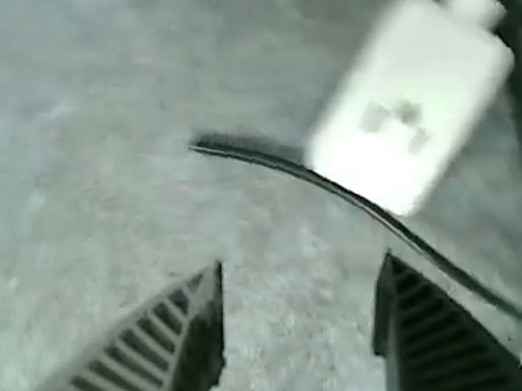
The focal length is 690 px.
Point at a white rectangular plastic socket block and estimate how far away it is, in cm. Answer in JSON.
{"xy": [431, 69], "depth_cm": 16.3}
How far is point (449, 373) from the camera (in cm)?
9.8
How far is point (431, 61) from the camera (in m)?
0.16
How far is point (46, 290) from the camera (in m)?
0.23
